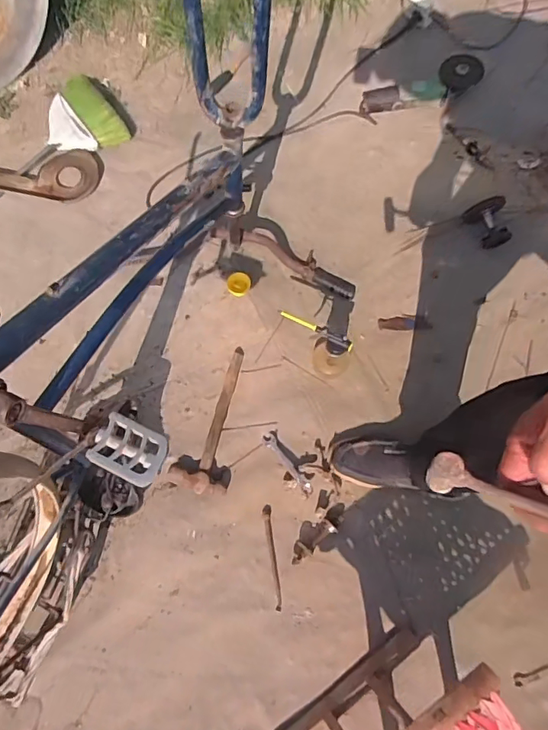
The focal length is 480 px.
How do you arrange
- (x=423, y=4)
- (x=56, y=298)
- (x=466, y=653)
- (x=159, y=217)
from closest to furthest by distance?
(x=56, y=298), (x=159, y=217), (x=466, y=653), (x=423, y=4)

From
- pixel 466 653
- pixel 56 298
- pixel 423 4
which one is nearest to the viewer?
pixel 56 298

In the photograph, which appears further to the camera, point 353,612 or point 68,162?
point 68,162

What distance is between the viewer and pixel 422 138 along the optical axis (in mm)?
1316

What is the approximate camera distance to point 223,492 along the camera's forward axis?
97.9 cm

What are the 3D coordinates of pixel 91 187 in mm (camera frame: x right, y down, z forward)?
(-505, -477, 1262)

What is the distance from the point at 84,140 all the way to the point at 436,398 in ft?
3.60

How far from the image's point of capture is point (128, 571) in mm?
911

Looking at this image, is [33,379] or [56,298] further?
[33,379]

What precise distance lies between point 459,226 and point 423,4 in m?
0.73

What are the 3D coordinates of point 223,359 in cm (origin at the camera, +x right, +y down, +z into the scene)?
(-12.8, -0.9, 109.8)

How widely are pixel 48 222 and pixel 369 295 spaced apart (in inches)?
32.47

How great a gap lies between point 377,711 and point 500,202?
102.1 centimetres

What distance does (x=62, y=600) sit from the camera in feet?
2.74

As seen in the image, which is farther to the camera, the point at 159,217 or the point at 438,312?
the point at 438,312

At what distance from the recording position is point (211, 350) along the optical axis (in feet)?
3.62

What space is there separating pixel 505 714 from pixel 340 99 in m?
1.35

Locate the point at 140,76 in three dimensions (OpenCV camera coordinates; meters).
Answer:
(-0.445, -0.915, 1.528)

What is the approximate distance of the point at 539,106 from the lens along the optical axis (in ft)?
4.34

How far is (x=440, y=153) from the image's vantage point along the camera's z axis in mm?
1290

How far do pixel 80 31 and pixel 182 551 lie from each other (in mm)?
1552

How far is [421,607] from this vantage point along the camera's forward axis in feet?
3.10

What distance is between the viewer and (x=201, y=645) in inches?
34.96
